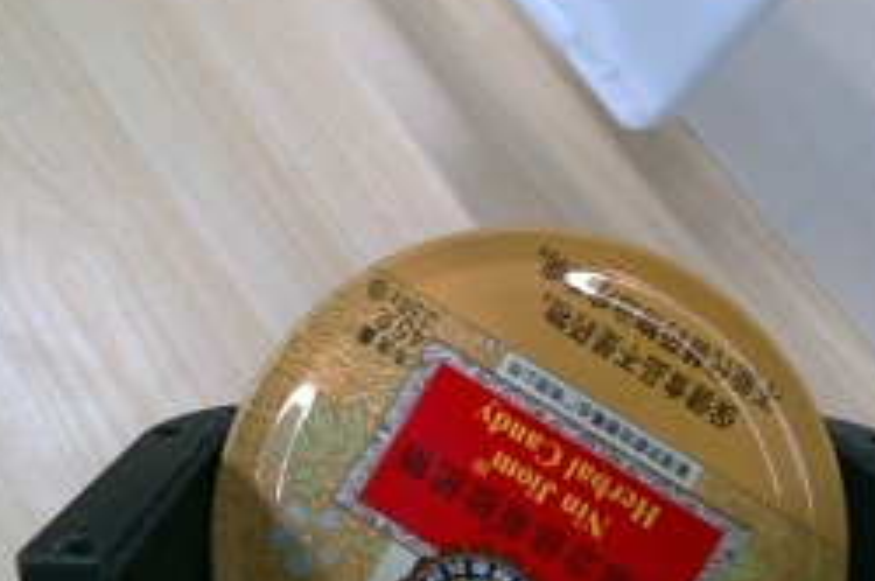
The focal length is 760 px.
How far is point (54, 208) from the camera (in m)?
0.205
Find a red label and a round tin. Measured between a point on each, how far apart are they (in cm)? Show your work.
Red label: at (484, 481), depth ≈ 8.0 cm
Round tin: at (526, 547), depth ≈ 7.9 cm
Offset in the image plane ≈ 0.8 cm
Depth offset = 8.0 - 7.9 = 0.1 cm
Distance = √(offset in the image plane² + depth offset²) = √(0.8² + 0.1²) = 0.8 cm
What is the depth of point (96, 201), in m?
0.204
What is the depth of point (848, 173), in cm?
19.9
